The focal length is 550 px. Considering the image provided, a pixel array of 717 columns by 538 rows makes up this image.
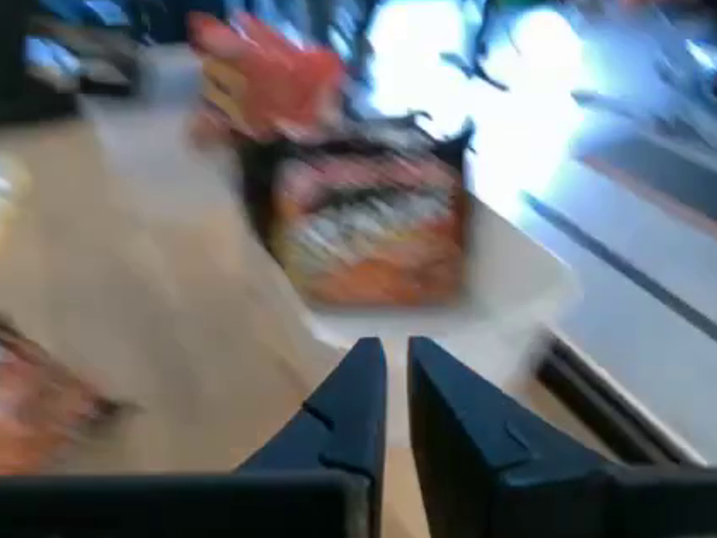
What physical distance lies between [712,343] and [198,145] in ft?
5.367

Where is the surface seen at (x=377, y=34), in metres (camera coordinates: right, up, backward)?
(0.117, 1.488, -3.498)

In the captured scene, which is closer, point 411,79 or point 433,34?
point 411,79

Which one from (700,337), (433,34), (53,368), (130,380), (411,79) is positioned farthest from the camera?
(433,34)

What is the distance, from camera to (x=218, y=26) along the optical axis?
0.515 meters

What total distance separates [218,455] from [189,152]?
348 mm

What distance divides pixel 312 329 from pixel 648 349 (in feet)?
5.113

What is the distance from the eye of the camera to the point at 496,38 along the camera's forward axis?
12.223 ft

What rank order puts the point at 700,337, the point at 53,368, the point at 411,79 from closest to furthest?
the point at 53,368 < the point at 700,337 < the point at 411,79

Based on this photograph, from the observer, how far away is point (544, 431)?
6.8cm

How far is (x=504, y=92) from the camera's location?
10.099 ft

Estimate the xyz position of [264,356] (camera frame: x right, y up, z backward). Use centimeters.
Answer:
(-5.9, -5.5, -34.7)

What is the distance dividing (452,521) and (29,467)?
244mm

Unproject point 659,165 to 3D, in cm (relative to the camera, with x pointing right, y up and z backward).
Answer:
(133.8, 45.9, -246.3)

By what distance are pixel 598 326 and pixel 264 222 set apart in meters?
1.526

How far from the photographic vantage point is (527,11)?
4.183 metres

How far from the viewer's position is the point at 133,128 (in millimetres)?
586

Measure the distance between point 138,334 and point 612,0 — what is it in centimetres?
507.1

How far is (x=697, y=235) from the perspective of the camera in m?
2.044

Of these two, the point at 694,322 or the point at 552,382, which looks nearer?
the point at 552,382

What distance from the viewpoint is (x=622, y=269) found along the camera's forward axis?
6.130 ft

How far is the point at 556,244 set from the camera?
1.957m

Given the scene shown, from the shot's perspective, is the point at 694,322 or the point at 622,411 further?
the point at 694,322
